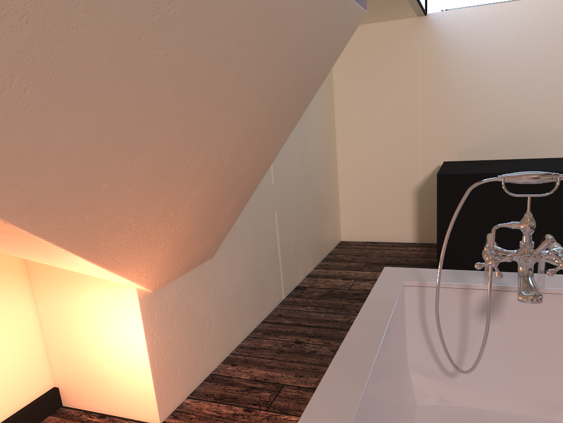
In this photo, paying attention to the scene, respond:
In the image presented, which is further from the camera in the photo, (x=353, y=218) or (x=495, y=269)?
(x=353, y=218)

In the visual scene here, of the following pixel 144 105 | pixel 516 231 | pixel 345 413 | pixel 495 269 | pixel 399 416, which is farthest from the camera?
pixel 516 231

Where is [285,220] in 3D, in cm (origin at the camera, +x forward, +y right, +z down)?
(329, 2, -7)

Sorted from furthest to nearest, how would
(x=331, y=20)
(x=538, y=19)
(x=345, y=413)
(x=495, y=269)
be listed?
(x=538, y=19)
(x=331, y=20)
(x=495, y=269)
(x=345, y=413)

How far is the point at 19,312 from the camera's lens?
2.01 m

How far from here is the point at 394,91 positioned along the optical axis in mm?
4182

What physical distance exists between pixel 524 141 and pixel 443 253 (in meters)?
3.09

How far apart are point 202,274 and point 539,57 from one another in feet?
10.4

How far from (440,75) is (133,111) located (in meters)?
3.59

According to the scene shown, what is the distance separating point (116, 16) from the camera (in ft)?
2.57

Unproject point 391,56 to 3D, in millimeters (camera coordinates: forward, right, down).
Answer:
(4130, 930, -1477)

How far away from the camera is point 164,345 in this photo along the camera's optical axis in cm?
203

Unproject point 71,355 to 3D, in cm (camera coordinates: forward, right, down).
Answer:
(209, -90, 53)

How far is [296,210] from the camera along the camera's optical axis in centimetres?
350

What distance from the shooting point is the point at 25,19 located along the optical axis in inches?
25.6

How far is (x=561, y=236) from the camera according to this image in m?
3.00

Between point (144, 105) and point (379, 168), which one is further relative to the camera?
point (379, 168)

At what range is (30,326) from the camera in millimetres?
2060

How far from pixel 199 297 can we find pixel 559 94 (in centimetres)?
323

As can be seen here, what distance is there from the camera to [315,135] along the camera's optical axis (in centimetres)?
390

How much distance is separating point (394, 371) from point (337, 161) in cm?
333

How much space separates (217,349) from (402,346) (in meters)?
1.21

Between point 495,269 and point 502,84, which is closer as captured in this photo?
point 495,269
